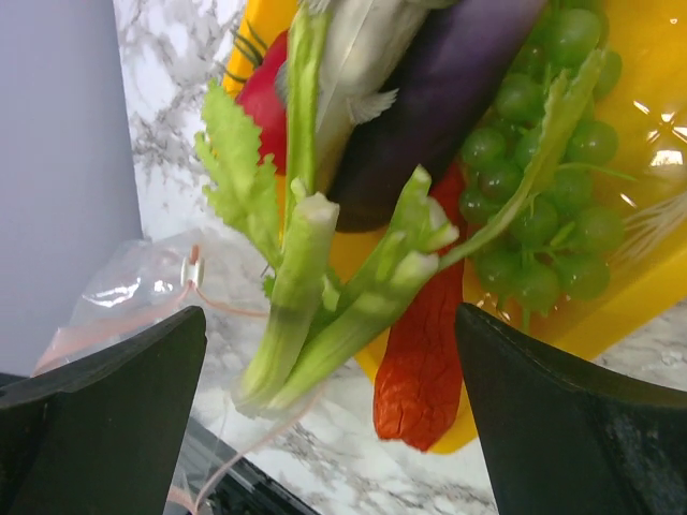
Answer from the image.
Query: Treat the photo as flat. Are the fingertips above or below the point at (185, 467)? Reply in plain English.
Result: In the photo, the fingertips are above the point at (185, 467).
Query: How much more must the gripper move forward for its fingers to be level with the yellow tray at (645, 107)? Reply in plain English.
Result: In the pointing direction, the distance still to close between the jaws and the yellow tray at (645, 107) is 7.1 centimeters.
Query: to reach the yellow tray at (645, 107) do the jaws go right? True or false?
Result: True
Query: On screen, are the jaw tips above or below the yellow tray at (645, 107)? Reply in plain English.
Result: In the shot, the jaw tips are below the yellow tray at (645, 107).
